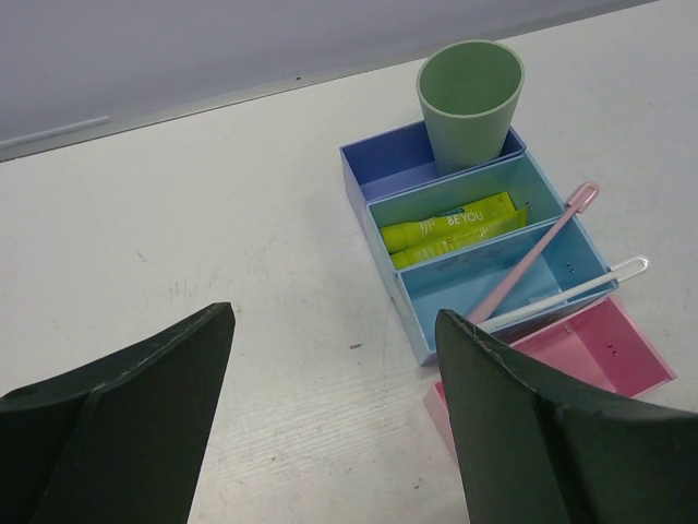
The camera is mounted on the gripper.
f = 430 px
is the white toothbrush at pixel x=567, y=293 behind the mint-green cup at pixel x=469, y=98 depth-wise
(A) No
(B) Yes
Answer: (A)
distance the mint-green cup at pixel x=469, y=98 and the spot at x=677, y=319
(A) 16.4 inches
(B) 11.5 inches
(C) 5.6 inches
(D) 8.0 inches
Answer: (B)
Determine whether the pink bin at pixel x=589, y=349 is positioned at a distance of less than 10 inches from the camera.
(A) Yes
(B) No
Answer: (B)
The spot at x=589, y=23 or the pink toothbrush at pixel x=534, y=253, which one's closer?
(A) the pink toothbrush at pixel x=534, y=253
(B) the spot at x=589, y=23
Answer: (A)
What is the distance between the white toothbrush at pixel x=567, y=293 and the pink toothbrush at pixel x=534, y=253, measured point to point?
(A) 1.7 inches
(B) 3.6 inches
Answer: (A)
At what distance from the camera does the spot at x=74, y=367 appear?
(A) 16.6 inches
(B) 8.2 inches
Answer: (A)
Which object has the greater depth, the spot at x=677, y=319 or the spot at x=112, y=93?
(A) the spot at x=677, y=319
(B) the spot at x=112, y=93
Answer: (B)
